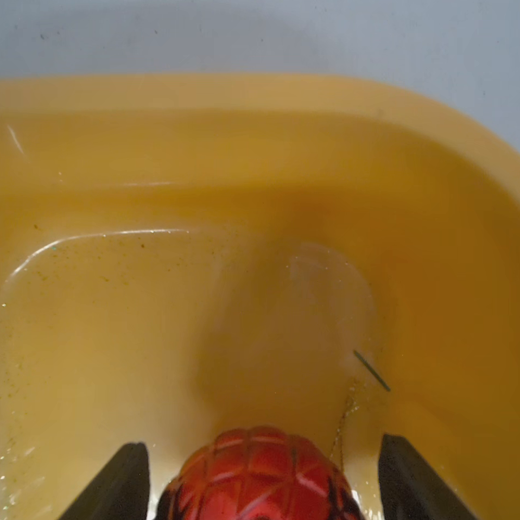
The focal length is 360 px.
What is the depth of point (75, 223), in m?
0.119
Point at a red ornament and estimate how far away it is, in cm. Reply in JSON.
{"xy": [259, 502], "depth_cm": 7.4}
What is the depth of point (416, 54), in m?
0.130
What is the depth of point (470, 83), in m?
0.129
